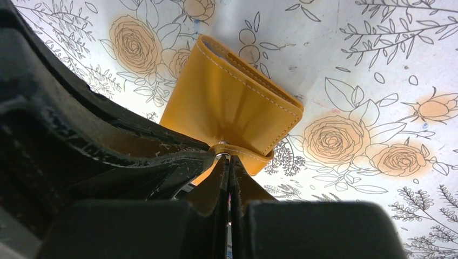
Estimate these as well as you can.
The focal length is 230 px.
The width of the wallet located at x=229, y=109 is 2.8 inches.
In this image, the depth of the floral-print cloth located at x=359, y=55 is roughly 4.7 inches.
